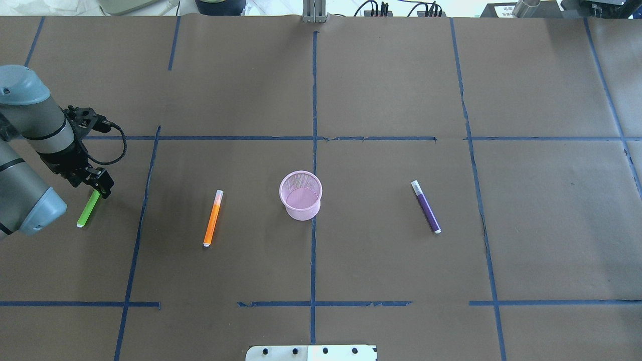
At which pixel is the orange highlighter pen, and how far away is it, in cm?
(210, 227), 80.3 cm
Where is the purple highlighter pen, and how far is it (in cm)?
(425, 206), 82.8 cm
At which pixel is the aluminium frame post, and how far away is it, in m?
(314, 11), 0.996 m
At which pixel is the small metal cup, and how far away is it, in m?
(523, 8), 1.075 m
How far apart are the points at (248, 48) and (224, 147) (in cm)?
31.0
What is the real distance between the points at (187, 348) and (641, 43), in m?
1.442
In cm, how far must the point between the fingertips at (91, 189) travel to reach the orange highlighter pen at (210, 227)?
29.9
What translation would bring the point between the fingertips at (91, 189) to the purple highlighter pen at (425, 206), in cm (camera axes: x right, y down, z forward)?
78.3, 4.2, 0.7
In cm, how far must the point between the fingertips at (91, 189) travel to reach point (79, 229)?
9.4
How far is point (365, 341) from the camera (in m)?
0.729
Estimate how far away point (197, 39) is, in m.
0.999
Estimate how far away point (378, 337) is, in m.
0.736
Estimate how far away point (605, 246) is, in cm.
80.7
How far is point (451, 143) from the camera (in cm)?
89.7
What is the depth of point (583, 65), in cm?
98.2
